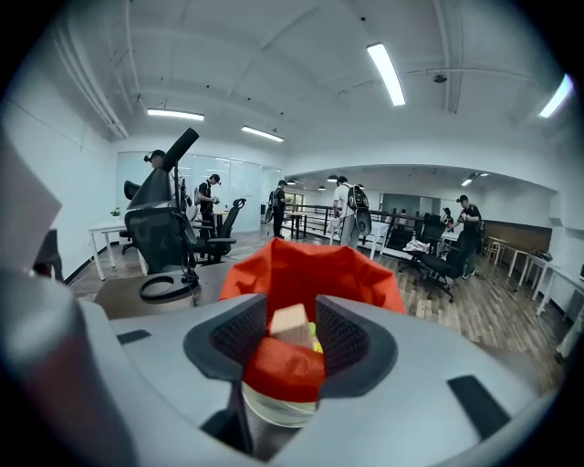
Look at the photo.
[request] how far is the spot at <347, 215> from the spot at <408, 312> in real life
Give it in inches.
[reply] 61.6 inches.
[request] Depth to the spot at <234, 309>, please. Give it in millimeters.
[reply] 68 millimeters.
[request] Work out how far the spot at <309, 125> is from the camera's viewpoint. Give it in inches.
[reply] 147.3 inches.
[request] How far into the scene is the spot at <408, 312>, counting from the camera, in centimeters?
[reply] 105.9 centimeters.
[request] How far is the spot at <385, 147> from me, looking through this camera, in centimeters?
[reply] 263.5 centimeters.
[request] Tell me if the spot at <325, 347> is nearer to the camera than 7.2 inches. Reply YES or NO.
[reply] YES.
